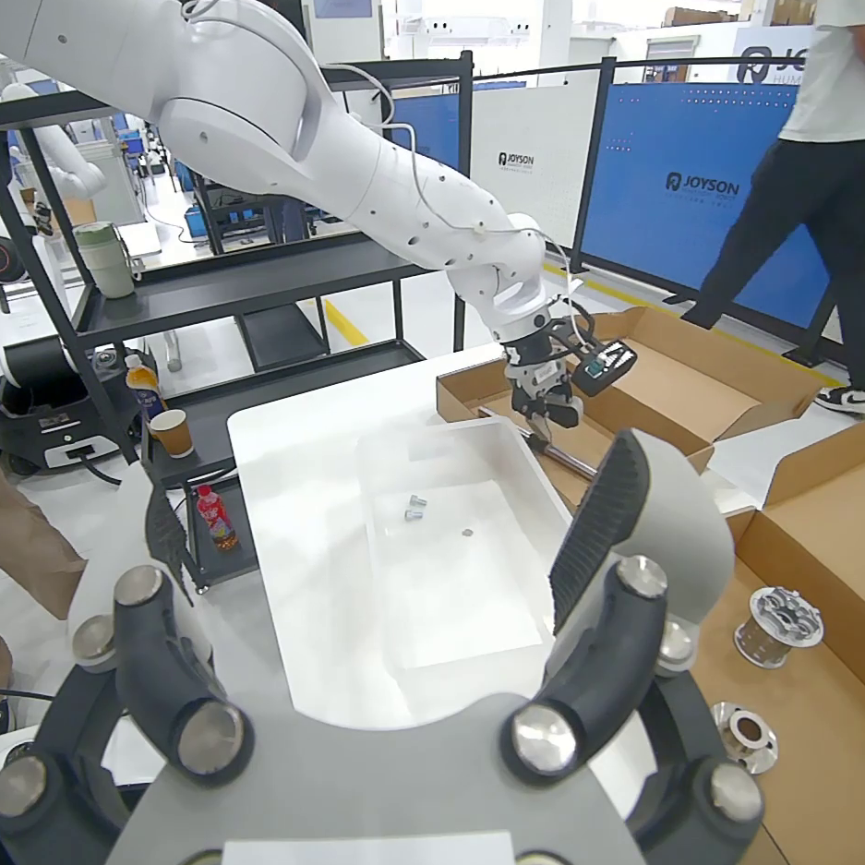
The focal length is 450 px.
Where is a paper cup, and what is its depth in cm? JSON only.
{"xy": [174, 432], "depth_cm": 107.8}
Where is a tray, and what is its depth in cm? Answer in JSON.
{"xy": [457, 575], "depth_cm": 46.6}
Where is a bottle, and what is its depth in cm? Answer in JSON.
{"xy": [217, 517], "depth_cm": 118.2}
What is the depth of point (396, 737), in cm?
5.7
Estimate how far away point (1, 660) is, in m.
0.960
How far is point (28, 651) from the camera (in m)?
1.094
